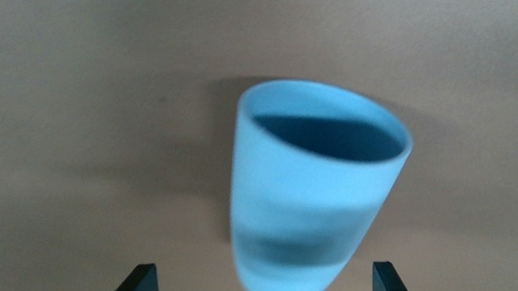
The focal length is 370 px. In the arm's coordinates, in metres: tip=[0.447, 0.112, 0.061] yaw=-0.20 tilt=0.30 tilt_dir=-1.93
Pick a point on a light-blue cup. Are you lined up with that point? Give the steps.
Light-blue cup: at (308, 215)
Going straight down, the gripper lands at: (269, 246)
Offset right in the picture ~ 0.019 m
Offset up in the picture ~ 0.022 m
Picture right, in the arm's axes = (cos(yaw), sin(yaw)) = (cos(-0.20), sin(-0.20)) = (0.980, -0.199)
Picture up, in the arm's axes = (-sin(yaw), cos(yaw)) = (0.199, 0.980)
Move = offset right * picture right + offset up * picture up = 0.019 * (0.980, -0.199) + 0.022 * (0.199, 0.980) = (0.023, 0.018) m
Goal = tip + move = (0.447, 0.112) + (0.023, 0.018) = (0.470, 0.130) m
Length of the move = sqrt(0.023**2 + 0.018**2) = 0.029 m
Lined up (within 0.02 m)? 0.029 >= 0.02, so no
